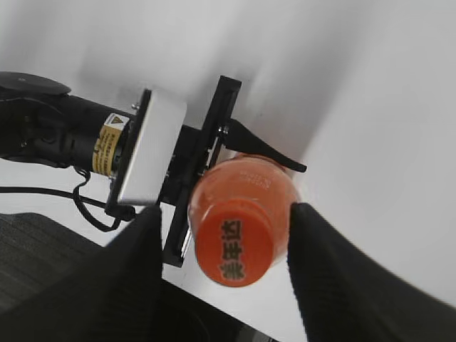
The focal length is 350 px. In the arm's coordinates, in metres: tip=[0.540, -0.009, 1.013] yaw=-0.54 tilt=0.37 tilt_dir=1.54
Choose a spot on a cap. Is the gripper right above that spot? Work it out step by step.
Cap: pixel (233, 244)
Spot straight below the gripper: (226, 231)
Error right in the picture ≈ 0.002 m
Error up in the picture ≈ -0.005 m
Picture right, in the arm's axes = (cos(yaw), sin(yaw)) = (cos(-0.54), sin(-0.54)) = (0.858, -0.514)
Picture up, in the arm's axes = (-sin(yaw), cos(yaw)) = (0.514, 0.858)
Move = error right * picture right + error up * picture up = 0.002 * (0.858, -0.514) + (-0.005) * (0.514, 0.858) = (-0.001, -0.005) m
Target = tip + move = (0.540, -0.009) + (-0.001, -0.005) = (0.539, -0.014) m
Length of the move = sqrt((-0.001)^2 + (-0.005)^2) = 0.005 m
Lined up (within 0.02 m)? 0.005 < 0.02, so yes
